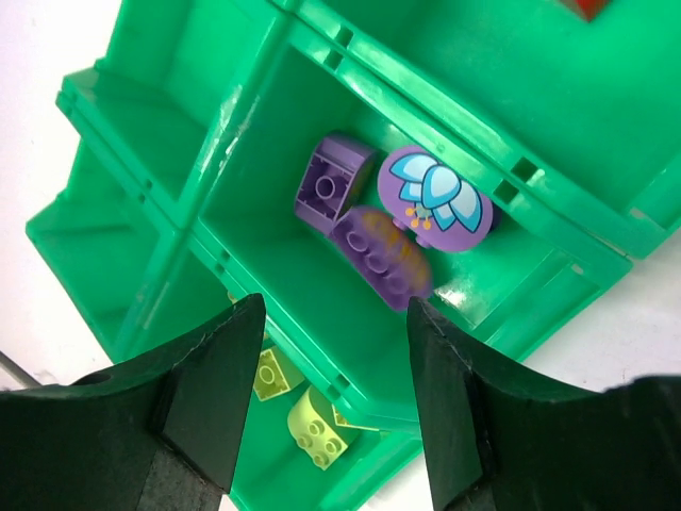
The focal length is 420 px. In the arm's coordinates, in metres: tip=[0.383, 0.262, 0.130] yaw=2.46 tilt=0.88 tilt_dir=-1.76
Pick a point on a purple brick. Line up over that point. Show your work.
Purple brick: pixel (342, 164)
Where the gripper would land: (430, 265)
Offset right in the image ≈ -0.050 m
Offset up in the image ≈ 0.057 m
Image right, in the arm's axes = (cos(yaw), sin(yaw)) = (cos(2.46), sin(2.46)) = (-0.777, 0.630)
Image up, in the arm's axes = (-sin(yaw), cos(yaw)) = (-0.630, -0.777)
Move = offset right · image right + offset up · image up = -0.050 · (-0.777, 0.630) + 0.057 · (-0.630, -0.777) = (0.003, -0.076) m
New position = tip + move = (0.383, 0.262) + (0.003, -0.076) = (0.386, 0.186) m
Distance to move = √(0.003² + (-0.076)²) = 0.076 m
Lined up before moving (within 0.02 m)? 0.076 ≥ 0.02, so no
